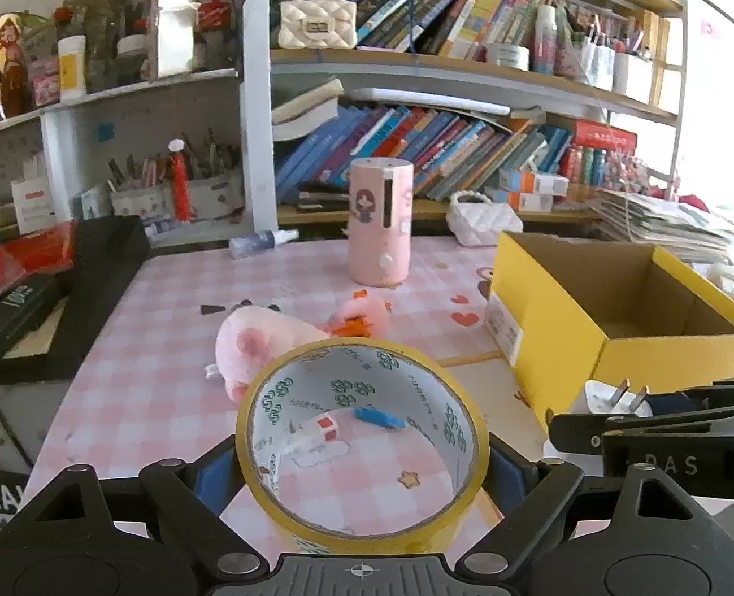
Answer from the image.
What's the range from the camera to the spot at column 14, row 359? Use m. Looks like 0.384 metres.
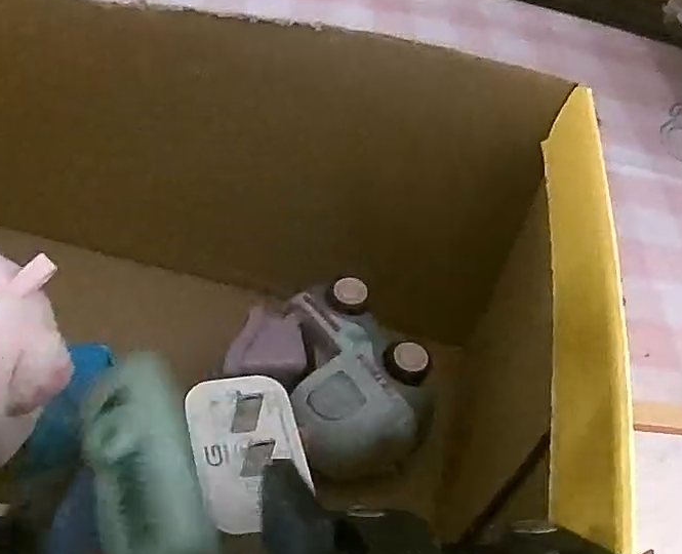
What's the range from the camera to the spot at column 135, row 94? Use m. Looks like 0.229 metres.
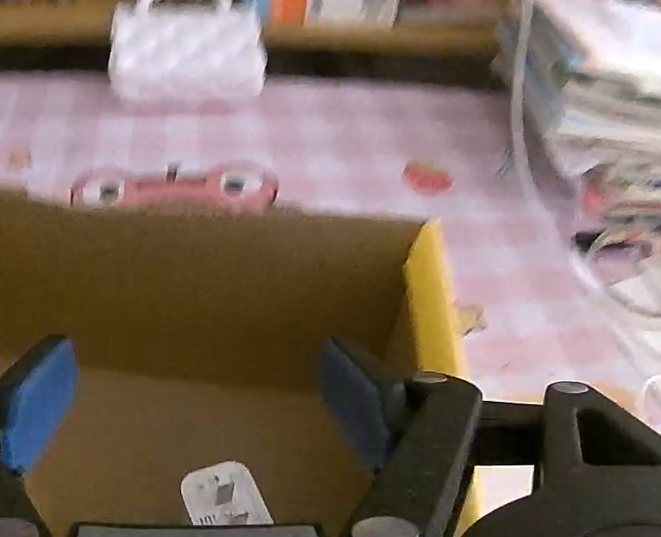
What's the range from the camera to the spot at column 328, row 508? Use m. Looks like 0.287 metres.
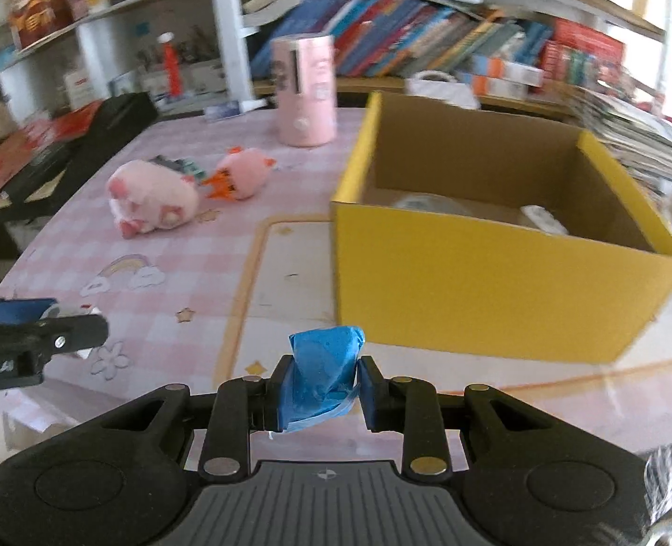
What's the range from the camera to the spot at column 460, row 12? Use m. Looks like 0.532 metres.
